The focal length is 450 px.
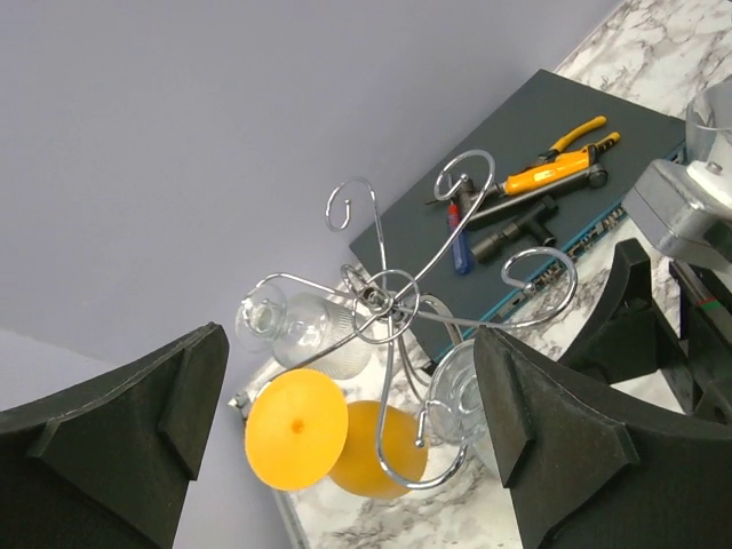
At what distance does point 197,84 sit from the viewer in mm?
551

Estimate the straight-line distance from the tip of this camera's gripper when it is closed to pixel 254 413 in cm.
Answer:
18.3

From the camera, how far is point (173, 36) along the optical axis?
0.513 metres

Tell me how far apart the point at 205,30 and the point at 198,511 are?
607 mm

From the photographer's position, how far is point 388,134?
28.14 inches

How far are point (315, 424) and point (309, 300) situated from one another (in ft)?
0.411

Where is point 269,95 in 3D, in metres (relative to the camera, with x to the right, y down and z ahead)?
(-0.135, -0.248, 0.600)

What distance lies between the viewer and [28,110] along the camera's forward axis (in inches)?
19.18

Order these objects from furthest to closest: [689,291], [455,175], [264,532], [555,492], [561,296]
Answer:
1. [455,175]
2. [264,532]
3. [561,296]
4. [689,291]
5. [555,492]

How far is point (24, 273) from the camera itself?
56.9 centimetres

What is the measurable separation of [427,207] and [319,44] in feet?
0.953

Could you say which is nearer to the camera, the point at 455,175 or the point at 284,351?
the point at 284,351

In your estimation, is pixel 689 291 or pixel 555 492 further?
pixel 689 291

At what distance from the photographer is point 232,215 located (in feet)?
2.192

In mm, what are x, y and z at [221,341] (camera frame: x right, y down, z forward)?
(-48, 20, 144)

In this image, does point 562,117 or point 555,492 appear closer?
point 555,492

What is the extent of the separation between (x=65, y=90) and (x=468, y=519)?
2.197 feet

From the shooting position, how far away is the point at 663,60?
2.211 ft

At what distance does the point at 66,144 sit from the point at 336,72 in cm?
35.2

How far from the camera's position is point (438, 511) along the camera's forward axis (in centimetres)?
54.4

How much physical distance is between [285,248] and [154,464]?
0.656 metres

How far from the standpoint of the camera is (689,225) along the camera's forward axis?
16.2 centimetres

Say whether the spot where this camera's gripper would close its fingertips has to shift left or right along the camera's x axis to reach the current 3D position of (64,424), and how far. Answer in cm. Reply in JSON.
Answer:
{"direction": "left", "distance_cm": 4.1}

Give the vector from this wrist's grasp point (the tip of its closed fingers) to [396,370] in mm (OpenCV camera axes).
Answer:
(46, 116, 523)

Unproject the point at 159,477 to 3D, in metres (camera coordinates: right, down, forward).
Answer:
(-0.048, 0.045, 0.100)

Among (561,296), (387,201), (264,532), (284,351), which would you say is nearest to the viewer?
(284,351)

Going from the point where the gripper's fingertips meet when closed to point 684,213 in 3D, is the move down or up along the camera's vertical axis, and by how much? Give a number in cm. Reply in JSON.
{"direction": "up", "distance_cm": 4.3}
